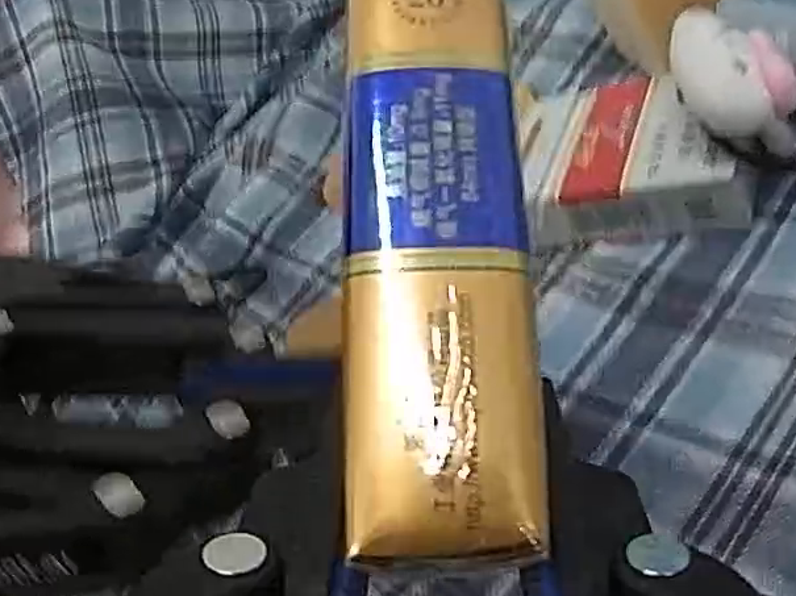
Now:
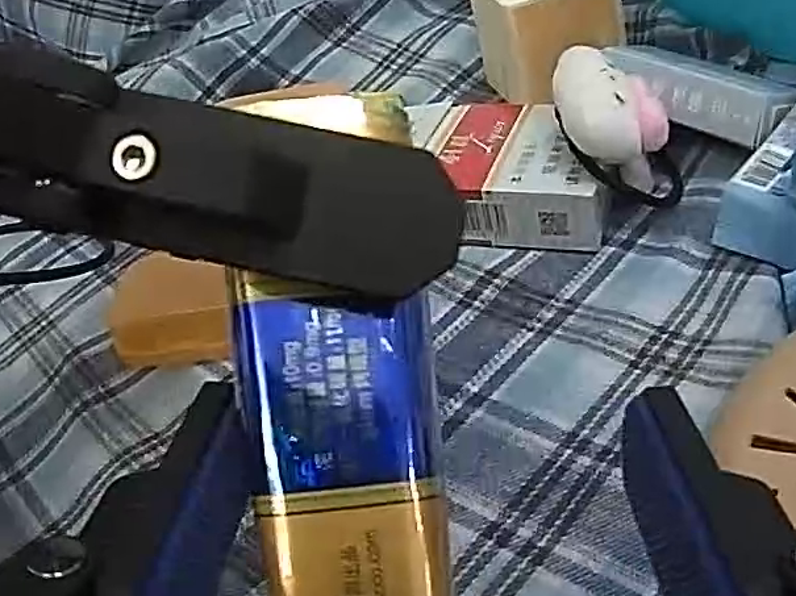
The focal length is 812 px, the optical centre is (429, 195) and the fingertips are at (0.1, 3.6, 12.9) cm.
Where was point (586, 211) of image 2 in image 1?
[730, 190]
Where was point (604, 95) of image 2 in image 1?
[724, 67]
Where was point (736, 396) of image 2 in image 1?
out of view
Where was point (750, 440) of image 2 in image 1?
out of view
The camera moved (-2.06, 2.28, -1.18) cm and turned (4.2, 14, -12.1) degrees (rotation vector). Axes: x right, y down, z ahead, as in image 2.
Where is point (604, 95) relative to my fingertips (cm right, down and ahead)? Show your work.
In image 1: (724, 67)
Lens distortion: too large to triangulate
Depth by eye ~ 23.7 cm
Right of the camera = (x - centre x) * depth / focal length = (604 - 429) * 23.7 / 812 = 5.1 cm
Down from the camera = (y - centre y) * depth / focal length = (95 - 195) * 23.7 / 812 = -2.9 cm
From the fingertips = (right, down, depth) - fingertips = (5.1, -2.9, 23.7) - (0.1, 3.6, 12.9) = (5.0, -6.5, 10.8) cm
If I closed now, would that point be between the fingertips? no
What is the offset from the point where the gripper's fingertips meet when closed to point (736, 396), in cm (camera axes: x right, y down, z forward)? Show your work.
In image 1: out of view, so can't triangulate
Depth by eye ~ 16.4 cm
Right of the camera ~ 6.7 cm
Down from the camera ~ 4.4 cm
From the fingertips = (right, down, depth) - fingertips = (6.7, 4.4, 16.4) - (0.1, 3.6, 12.9) = (6.6, 0.8, 3.5) cm
If I closed now, would that point be between the fingertips? no
